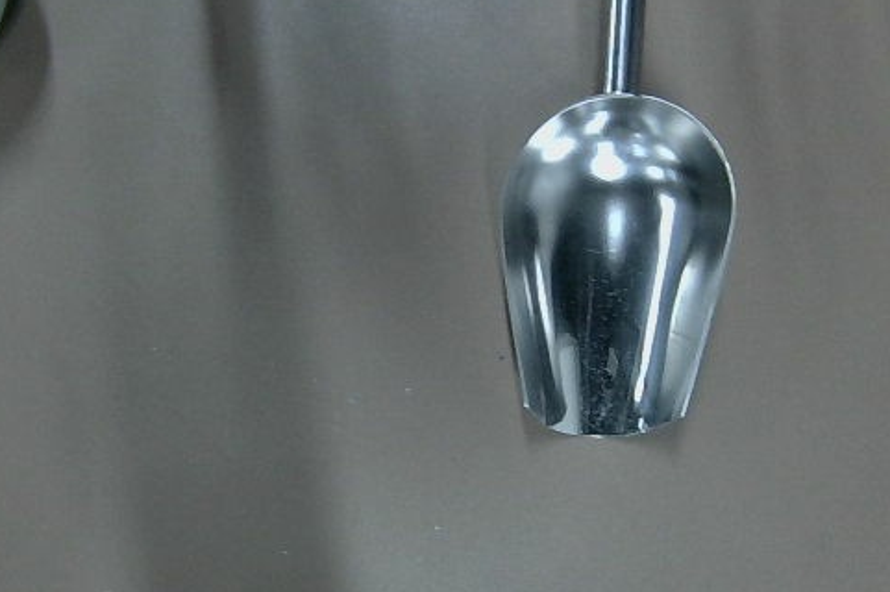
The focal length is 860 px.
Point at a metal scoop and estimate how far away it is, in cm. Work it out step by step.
Location: (618, 202)
Opposite edges: (517, 161), (726, 161)
Size in pixels = 726 - 517 = 209 px
True size ~ 8.4 cm
Depth = focal length * true size / size in pixels = 860 * 8.4 / 209 = 34.6 cm
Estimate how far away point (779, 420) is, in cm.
38.4
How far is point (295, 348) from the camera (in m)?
0.396
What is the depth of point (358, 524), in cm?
39.0
